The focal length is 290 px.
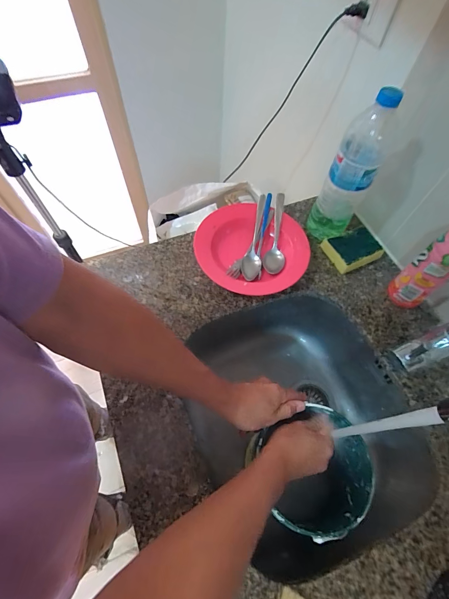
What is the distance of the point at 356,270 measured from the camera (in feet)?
1.878

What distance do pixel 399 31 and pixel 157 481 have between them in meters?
0.772

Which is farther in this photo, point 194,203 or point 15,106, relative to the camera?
point 194,203

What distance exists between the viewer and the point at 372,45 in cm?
48.3

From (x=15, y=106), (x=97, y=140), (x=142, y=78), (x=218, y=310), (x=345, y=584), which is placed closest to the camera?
(x=345, y=584)

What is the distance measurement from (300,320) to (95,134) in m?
0.933

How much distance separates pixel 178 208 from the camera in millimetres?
822

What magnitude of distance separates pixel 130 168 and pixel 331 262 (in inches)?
35.32

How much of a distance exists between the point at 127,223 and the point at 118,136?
0.349 meters

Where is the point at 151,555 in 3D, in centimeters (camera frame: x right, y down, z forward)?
(-6.6, 23.1, 26.2)

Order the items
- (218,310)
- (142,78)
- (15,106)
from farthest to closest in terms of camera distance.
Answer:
(142,78) > (15,106) > (218,310)

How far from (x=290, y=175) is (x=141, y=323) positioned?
2.070 ft

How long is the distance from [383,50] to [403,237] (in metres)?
0.318

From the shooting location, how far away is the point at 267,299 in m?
0.543

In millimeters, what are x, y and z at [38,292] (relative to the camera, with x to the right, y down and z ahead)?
(-164, -7, 256)

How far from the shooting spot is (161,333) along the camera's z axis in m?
0.357

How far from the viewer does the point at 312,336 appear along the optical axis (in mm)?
690

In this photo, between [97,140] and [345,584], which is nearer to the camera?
[345,584]

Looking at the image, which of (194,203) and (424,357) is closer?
(424,357)

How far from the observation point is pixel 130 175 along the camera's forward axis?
1139mm

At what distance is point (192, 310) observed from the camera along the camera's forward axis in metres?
0.523

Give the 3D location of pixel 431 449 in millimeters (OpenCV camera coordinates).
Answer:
(314, 228, 441)

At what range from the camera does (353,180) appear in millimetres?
459
